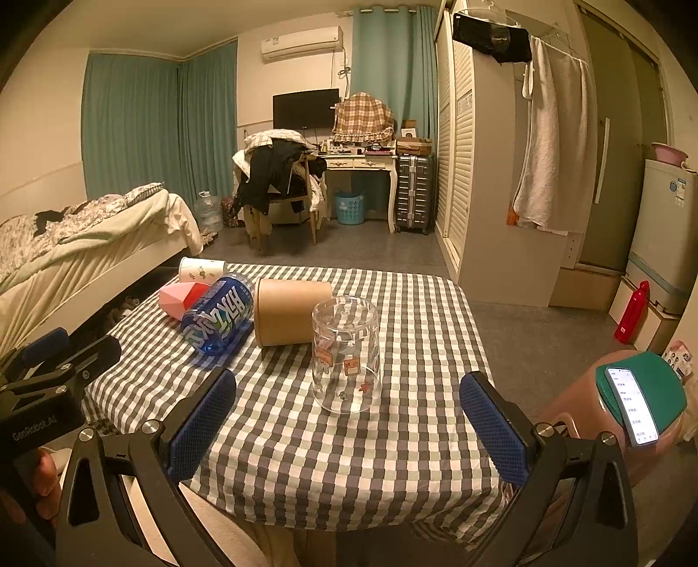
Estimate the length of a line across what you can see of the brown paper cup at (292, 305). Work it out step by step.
Real size: about 7.4 cm
Edges: (291, 344), (294, 279)
Apparent size = sqrt((294 - 291)^2 + (344 - 279)^2) = 65 px
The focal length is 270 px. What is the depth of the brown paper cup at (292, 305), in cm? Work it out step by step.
Distance = focal length * real size / apparent size = 270 * 7.4 / 65 = 30.7 cm
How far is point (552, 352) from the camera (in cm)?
98.0
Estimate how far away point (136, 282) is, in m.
1.418
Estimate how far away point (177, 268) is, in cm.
164.8
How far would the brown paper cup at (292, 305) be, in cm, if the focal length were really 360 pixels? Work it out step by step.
Distance = focal length * real size / apparent size = 360 * 7.4 / 65 = 41.0 cm
